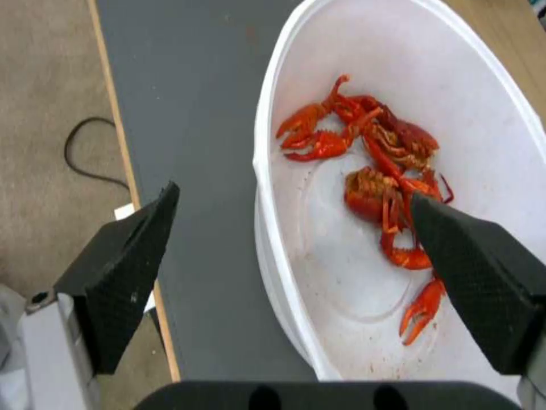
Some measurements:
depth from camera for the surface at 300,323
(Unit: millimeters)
~116 millimeters.
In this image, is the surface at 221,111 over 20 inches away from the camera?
No.
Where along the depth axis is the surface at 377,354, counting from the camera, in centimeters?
~22.4 centimeters.
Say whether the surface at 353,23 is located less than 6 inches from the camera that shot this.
No.
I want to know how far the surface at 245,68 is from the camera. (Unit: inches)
~10.0 inches.
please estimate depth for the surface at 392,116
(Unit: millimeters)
~263 millimeters.
